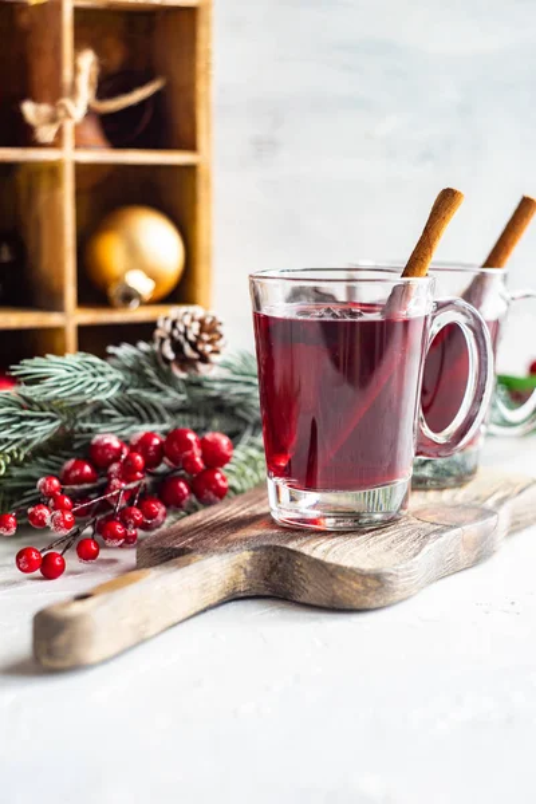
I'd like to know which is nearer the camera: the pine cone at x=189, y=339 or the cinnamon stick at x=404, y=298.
The cinnamon stick
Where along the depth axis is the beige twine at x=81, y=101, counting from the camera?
825mm
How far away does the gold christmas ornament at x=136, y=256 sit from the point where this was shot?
868mm
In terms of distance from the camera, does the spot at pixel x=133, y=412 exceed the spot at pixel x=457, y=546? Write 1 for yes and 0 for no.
1
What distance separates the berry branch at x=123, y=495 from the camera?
644mm
